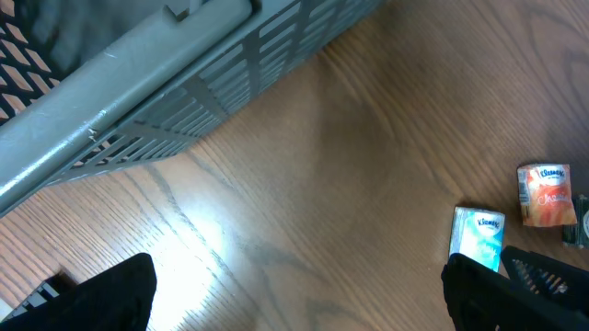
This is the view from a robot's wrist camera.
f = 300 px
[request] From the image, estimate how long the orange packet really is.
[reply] 2.9 inches
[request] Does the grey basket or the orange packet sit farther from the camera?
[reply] The orange packet
